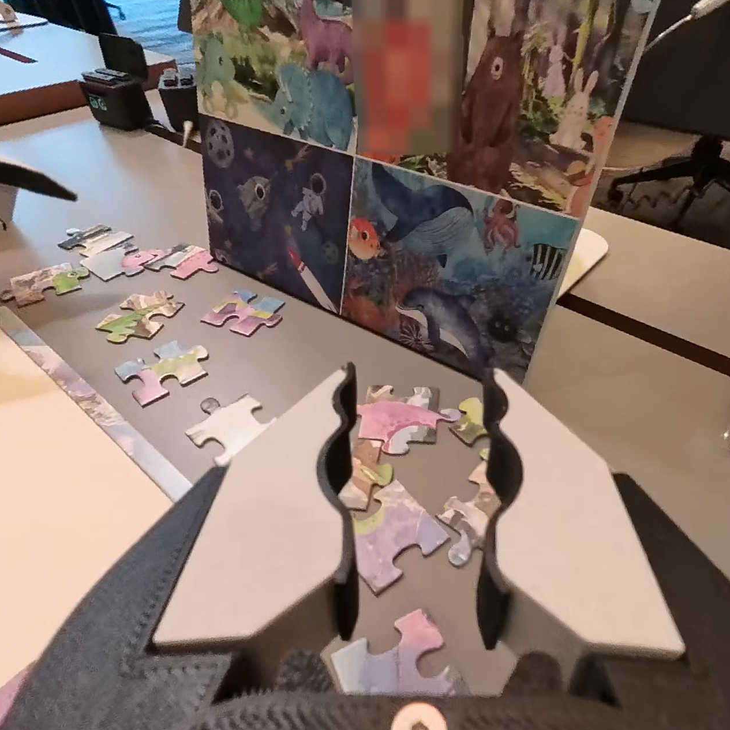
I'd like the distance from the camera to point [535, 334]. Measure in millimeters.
Roughly 269 millimeters.
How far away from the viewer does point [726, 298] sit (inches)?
Estimated at 13.8 inches.
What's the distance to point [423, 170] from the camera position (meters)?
0.288 meters, roughly.
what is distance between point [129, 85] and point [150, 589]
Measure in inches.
30.2 inches or so.
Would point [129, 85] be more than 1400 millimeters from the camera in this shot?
no
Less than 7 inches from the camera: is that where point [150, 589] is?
yes
